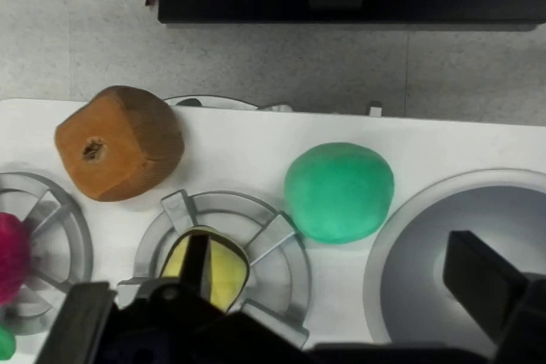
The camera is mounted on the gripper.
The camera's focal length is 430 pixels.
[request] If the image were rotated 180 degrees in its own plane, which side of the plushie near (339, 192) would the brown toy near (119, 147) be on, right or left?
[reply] Right.
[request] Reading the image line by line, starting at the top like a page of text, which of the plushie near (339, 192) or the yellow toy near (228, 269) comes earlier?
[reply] The plushie.
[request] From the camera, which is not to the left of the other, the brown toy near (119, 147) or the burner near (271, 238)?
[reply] The burner.
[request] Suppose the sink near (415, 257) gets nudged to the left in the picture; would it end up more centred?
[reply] Yes.
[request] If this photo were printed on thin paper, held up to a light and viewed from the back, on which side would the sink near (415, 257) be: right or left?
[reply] Left.
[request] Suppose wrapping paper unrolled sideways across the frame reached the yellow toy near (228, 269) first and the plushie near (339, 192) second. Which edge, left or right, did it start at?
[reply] Left.
